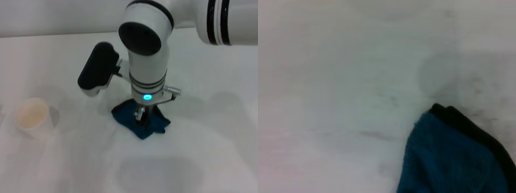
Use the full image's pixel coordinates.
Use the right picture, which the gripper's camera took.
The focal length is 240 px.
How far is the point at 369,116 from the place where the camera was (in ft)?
0.669

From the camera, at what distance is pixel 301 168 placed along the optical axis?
20.4cm

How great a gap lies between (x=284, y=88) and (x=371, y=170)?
9.9 centimetres

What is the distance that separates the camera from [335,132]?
0.667 ft

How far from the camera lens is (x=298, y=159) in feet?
0.668

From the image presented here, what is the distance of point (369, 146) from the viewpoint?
20.5 centimetres

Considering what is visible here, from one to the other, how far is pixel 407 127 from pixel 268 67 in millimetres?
124

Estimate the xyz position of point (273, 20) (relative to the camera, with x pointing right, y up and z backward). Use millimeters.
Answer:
(-94, 62, -198)

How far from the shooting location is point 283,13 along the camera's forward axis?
0.199 m

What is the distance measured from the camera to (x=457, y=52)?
208mm

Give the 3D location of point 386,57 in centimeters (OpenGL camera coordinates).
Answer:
(-0.3, 3.3, -20.2)

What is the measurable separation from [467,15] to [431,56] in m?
0.047

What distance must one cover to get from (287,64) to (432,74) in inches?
4.69

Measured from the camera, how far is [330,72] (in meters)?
0.202

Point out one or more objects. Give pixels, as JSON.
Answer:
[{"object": "black edging", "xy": [476, 130]}]
